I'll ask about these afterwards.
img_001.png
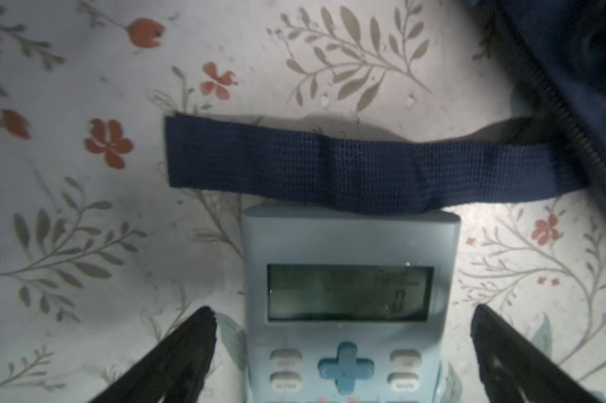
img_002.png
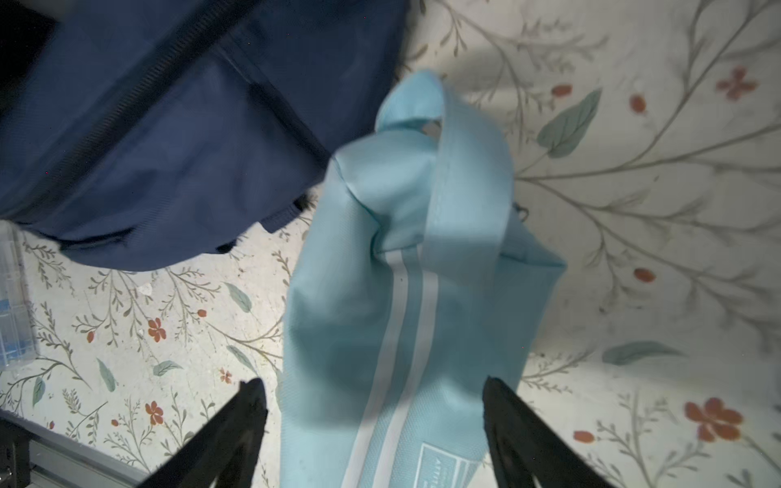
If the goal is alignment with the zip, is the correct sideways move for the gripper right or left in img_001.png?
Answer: Right.
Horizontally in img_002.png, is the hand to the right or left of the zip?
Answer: Right.
